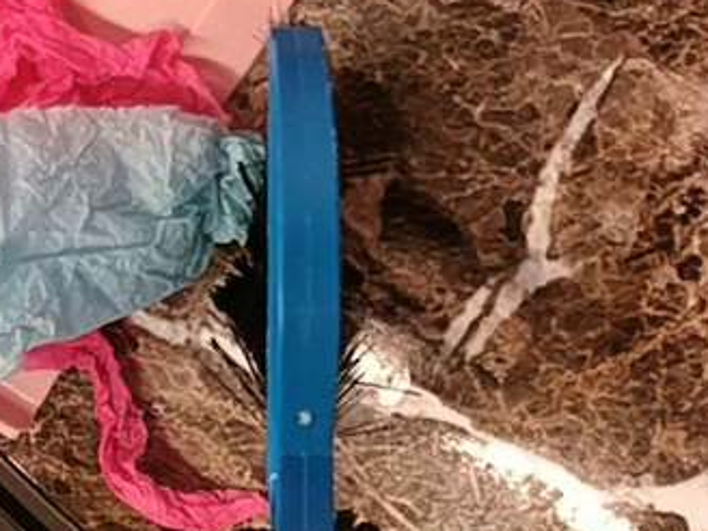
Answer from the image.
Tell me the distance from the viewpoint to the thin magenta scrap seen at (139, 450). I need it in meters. 0.186 meters
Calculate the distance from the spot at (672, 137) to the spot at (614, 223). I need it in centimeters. 2.2 centimeters
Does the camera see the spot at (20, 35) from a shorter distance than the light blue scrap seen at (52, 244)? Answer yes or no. no
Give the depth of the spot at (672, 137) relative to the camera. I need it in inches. 5.7 inches
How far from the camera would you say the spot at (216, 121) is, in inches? 6.2 inches
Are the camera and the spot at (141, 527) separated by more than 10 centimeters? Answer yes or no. yes
